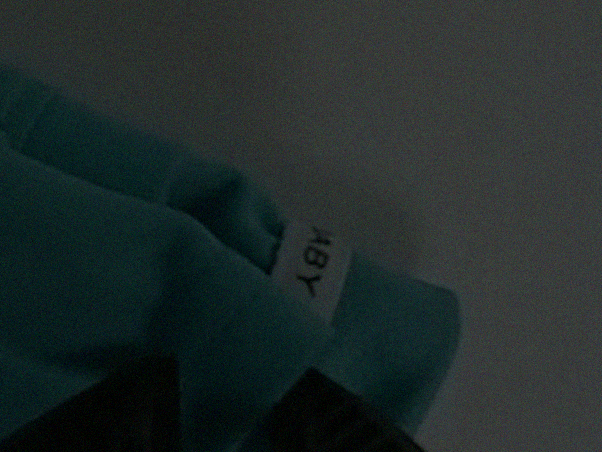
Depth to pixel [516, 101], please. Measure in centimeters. 14.1cm
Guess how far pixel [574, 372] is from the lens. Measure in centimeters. 15.4cm
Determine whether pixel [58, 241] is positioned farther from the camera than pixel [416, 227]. nope
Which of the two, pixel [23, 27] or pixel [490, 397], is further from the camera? pixel [490, 397]
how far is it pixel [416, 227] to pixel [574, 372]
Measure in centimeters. 3.7cm
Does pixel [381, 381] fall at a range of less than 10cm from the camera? nope
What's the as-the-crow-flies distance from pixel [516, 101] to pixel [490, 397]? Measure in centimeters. 4.8cm
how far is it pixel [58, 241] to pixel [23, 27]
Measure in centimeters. 3.3cm
